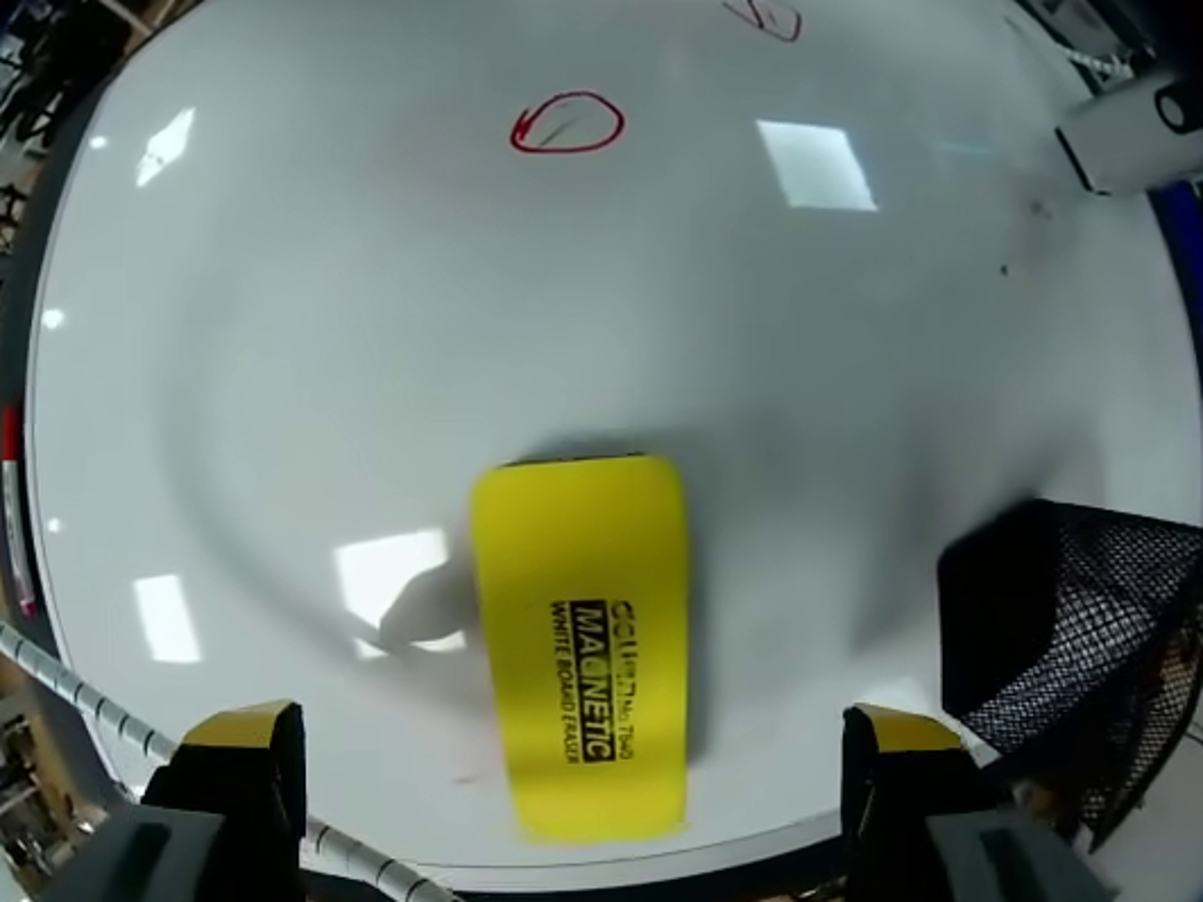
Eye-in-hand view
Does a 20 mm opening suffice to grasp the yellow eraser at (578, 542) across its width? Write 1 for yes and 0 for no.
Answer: 0
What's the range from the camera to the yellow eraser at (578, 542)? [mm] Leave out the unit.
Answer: 106
